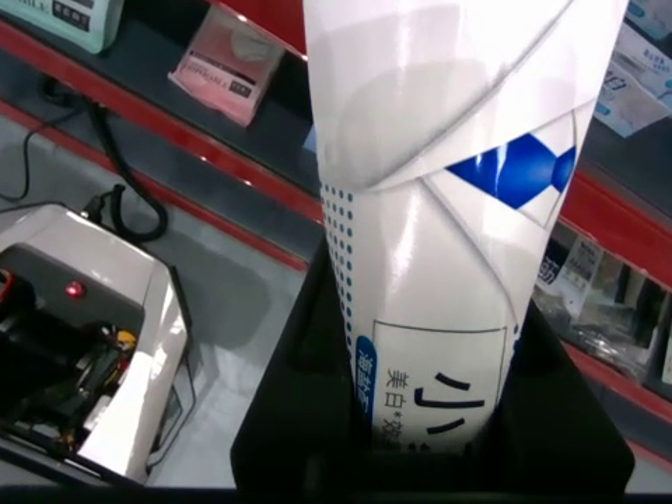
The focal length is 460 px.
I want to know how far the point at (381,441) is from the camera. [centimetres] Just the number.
7.8
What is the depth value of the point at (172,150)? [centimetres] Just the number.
106.1
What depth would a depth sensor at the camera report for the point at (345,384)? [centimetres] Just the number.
7.8
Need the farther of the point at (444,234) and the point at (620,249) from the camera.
point at (620,249)
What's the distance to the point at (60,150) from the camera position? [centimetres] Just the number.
111.0
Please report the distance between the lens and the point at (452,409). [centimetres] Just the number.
7.3
